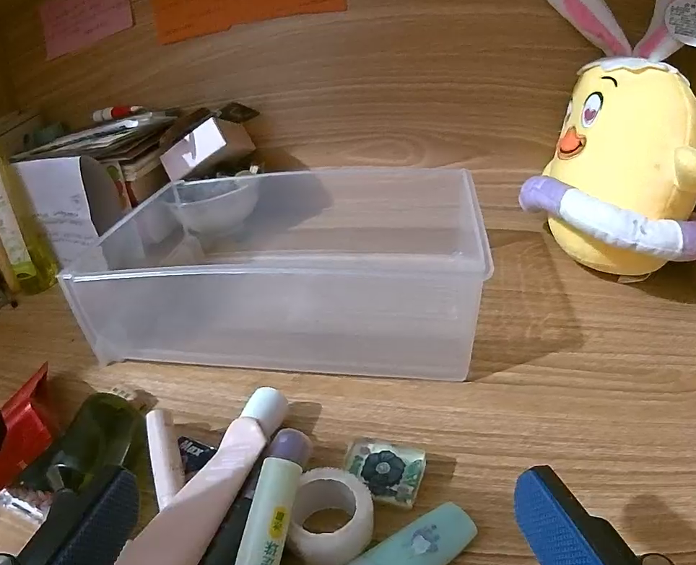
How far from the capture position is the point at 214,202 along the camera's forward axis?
0.376m

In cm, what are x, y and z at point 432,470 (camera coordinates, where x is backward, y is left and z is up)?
(-19.3, -4.1, -8.6)

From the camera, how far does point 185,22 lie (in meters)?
0.399

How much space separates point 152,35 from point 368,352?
428mm

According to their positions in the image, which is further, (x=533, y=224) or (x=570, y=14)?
(x=533, y=224)

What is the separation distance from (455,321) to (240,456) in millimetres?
122

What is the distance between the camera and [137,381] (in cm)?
26.6

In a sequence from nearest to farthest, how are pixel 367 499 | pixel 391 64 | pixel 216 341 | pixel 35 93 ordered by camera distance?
pixel 367 499
pixel 216 341
pixel 391 64
pixel 35 93

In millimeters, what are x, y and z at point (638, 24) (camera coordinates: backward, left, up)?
(-291, -263, 246)

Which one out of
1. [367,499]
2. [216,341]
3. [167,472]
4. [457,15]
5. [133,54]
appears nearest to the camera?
[367,499]

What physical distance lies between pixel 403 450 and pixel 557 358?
0.123 meters

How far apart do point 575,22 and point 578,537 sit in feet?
1.319

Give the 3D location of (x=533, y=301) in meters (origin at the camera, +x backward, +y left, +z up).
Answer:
(-0.301, -0.133, -0.011)

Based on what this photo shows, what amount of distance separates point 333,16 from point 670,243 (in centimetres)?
34.6

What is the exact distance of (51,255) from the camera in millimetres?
411

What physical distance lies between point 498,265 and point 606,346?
0.388 ft

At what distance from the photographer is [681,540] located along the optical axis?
134 millimetres

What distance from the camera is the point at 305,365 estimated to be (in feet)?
0.837

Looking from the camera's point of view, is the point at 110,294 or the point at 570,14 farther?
the point at 570,14

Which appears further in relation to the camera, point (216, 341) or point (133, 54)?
point (133, 54)

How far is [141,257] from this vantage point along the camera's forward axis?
1.066ft

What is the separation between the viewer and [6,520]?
16.8 cm

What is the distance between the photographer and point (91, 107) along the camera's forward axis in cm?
46.5
